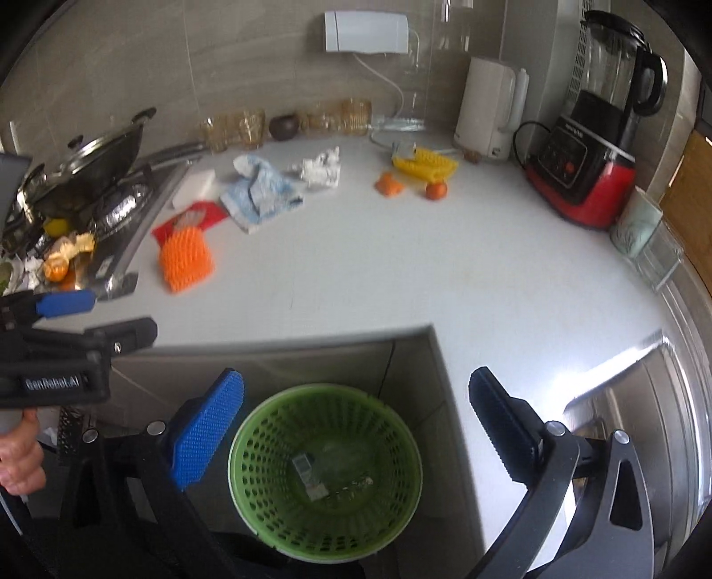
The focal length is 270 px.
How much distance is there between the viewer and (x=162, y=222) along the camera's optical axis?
386 mm

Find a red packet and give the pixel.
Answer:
(188,221)

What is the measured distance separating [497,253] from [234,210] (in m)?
0.395

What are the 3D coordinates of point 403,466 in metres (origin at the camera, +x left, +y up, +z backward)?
(-0.074, -0.261, -0.351)

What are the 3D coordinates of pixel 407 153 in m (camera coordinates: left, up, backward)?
(-0.097, 0.257, -0.451)

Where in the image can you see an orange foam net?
(186, 259)

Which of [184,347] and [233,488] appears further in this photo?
[233,488]

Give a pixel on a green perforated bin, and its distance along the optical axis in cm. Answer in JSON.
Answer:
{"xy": [324, 473], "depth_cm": 46.7}

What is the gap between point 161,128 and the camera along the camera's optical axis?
507 millimetres

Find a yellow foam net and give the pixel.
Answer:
(425, 165)

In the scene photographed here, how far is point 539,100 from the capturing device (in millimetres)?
399

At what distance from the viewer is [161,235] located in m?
0.356

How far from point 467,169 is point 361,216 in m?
0.295

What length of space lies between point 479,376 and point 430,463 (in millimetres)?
300

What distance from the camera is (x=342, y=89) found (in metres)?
0.540

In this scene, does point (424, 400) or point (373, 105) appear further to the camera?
point (373, 105)

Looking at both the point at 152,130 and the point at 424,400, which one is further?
the point at 152,130

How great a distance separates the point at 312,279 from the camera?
304 millimetres

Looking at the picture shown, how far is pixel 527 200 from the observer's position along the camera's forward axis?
1.448ft

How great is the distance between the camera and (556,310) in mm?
278

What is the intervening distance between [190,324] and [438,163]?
17.77 inches
